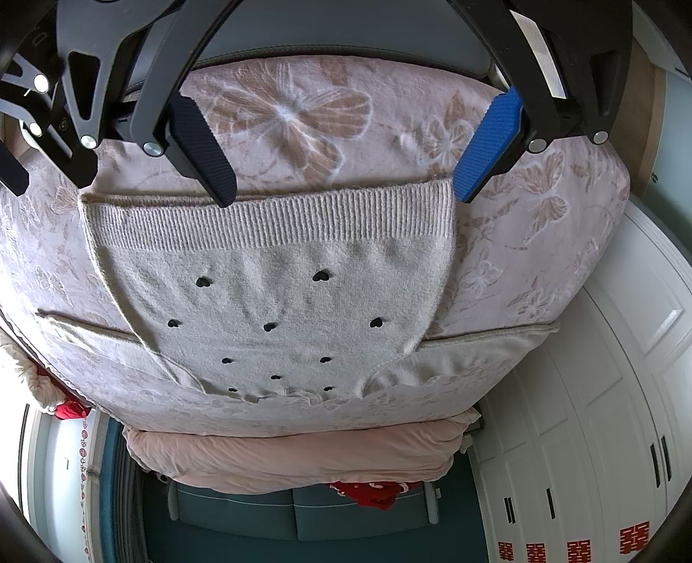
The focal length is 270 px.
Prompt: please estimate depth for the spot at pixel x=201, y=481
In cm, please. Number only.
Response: 99.4

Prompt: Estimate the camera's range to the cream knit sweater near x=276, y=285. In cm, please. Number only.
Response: 35.4

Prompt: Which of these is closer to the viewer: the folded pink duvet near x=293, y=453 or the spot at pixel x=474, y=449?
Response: folded pink duvet near x=293, y=453

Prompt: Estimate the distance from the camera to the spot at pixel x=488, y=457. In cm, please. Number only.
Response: 161.9

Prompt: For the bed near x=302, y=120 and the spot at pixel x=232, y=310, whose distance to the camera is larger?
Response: spot at pixel x=232, y=310

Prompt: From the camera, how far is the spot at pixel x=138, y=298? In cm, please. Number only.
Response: 32.7

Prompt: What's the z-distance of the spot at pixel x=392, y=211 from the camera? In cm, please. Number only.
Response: 28.2

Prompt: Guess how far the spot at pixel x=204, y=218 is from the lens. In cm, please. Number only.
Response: 25.9

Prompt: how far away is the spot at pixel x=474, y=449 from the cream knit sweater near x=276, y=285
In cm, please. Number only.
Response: 246.5

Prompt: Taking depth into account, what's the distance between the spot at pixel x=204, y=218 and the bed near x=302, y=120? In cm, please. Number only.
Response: 15.1

